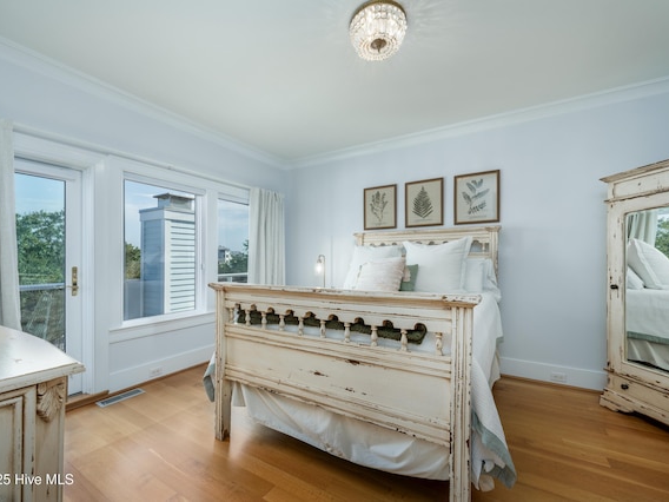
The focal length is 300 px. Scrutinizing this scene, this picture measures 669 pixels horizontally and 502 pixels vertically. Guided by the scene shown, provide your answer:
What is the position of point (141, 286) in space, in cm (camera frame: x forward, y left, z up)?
(283, 178, -33)

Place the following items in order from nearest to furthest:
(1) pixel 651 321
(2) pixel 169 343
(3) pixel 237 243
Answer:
(1) pixel 651 321, (2) pixel 169 343, (3) pixel 237 243

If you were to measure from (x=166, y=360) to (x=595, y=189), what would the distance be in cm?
409

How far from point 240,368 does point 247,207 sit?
243cm

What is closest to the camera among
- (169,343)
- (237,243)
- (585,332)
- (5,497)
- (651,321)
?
(5,497)

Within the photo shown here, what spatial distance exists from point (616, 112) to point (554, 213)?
903 millimetres

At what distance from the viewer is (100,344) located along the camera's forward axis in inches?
95.5

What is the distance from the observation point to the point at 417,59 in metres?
2.00

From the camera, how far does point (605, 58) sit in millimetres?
1945

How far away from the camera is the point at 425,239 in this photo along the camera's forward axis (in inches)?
121

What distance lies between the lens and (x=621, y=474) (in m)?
1.46

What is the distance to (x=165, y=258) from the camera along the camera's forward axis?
3007mm

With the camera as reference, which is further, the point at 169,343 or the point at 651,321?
the point at 169,343

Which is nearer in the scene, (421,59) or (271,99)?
(421,59)

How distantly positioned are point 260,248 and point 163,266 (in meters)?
1.08

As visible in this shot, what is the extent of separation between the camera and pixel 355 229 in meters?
3.66

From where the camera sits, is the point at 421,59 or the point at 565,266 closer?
the point at 421,59

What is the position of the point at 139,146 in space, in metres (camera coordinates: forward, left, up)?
(2.67, 1.70, 0.91)

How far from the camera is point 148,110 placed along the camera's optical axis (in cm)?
271

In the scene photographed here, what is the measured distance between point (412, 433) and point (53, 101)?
10.2ft

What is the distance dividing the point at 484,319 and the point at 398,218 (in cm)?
176

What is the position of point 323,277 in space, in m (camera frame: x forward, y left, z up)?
(3.83, 0.14, -0.34)

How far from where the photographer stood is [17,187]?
2162 mm
